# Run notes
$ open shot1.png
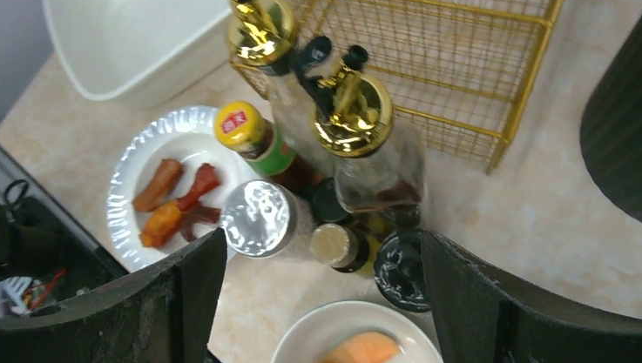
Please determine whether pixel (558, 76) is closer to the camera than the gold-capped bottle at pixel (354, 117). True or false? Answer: false
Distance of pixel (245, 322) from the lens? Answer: About 0.415 meters.
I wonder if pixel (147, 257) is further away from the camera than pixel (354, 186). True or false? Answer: true
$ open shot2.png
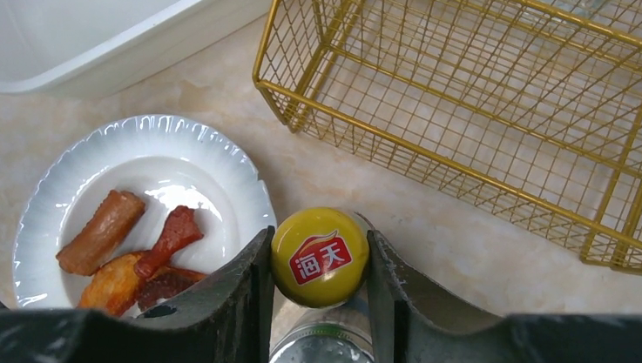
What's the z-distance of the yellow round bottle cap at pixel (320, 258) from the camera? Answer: It's 0.118 meters away.
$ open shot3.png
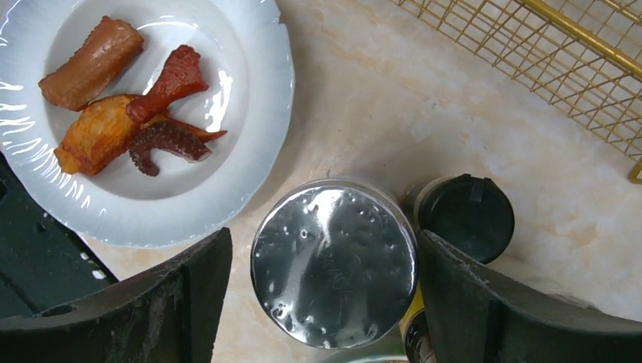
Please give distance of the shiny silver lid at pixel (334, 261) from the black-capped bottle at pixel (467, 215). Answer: The distance is about 0.072 meters.
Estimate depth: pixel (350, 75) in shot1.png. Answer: About 0.127 meters.
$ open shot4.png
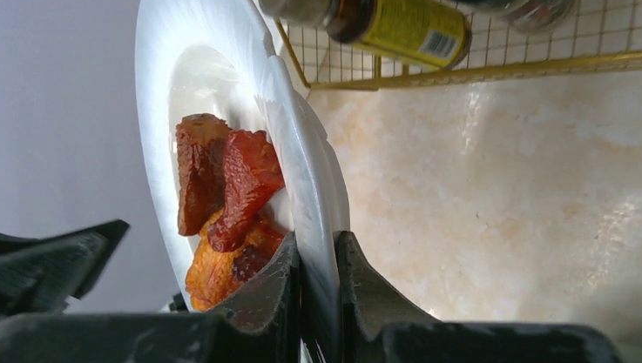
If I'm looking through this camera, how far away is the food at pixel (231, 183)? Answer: The camera is 0.168 meters from the food at pixel (231, 183).
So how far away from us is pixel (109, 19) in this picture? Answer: It's roughly 0.587 meters from the lens.
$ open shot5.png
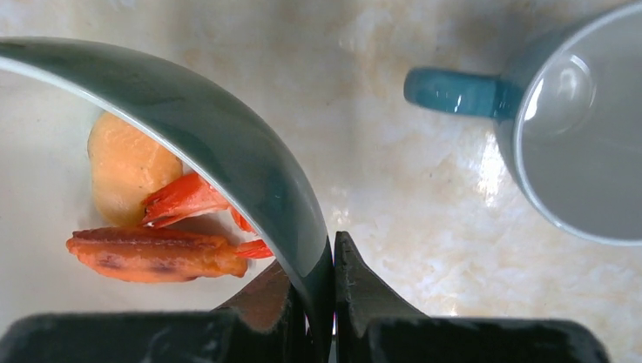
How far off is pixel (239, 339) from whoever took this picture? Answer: Looks like 0.034 meters.
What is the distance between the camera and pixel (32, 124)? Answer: Depth: 0.141 meters.
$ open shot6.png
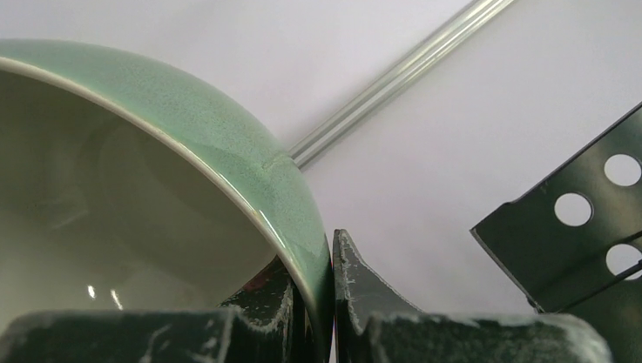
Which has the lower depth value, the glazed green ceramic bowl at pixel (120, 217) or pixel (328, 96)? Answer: Looks like the glazed green ceramic bowl at pixel (120, 217).
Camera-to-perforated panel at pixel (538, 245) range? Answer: Looks like 0.242 meters.
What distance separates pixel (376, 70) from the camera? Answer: It's 0.611 meters away.
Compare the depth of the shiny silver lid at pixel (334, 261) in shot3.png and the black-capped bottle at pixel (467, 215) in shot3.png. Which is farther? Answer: That would be the black-capped bottle.
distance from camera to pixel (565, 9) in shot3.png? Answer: 0.249 meters from the camera.
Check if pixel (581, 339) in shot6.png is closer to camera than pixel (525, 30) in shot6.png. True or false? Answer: true
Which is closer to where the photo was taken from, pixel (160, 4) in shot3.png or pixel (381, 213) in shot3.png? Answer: Pixel (381, 213) in shot3.png is the nearer one.
